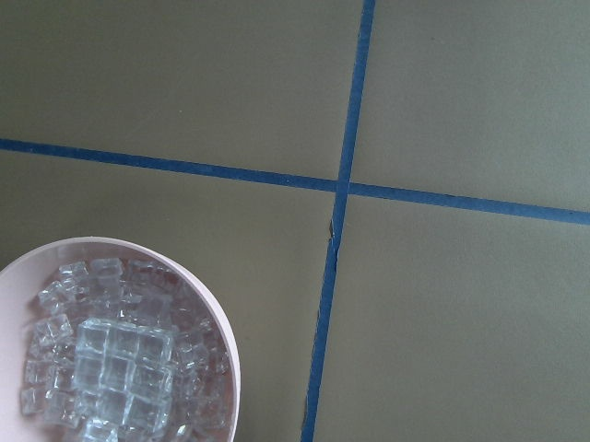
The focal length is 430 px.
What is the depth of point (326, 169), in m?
0.367
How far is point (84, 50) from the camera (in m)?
0.395
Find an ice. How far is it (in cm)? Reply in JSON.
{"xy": [31, 396], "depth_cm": 33.2}
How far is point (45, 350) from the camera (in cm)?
33.4
